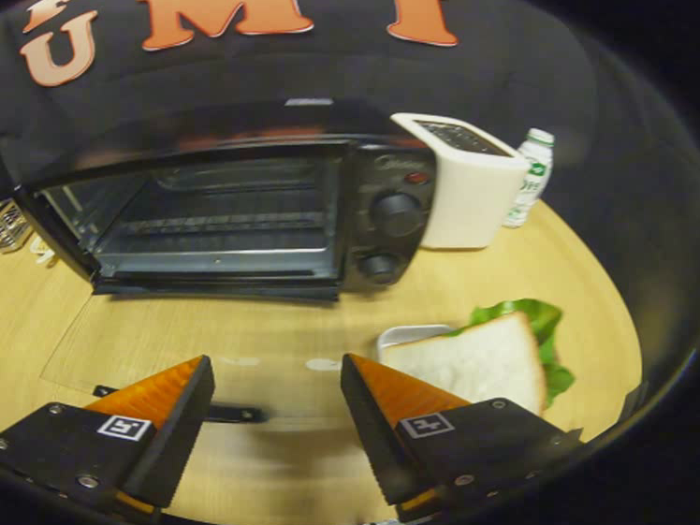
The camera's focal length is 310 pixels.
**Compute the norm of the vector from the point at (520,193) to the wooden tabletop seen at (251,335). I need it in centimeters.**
It comes to 41.4 centimeters.

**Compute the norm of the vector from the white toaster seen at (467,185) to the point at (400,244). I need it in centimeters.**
It comes to 11.5 centimeters.

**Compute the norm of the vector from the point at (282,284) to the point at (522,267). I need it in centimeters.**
It comes to 32.3 centimeters.

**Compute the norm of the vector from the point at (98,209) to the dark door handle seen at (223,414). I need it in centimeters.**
It comes to 31.1 centimeters.

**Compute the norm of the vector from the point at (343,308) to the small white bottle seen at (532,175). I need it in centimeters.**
It comes to 33.1 centimeters.

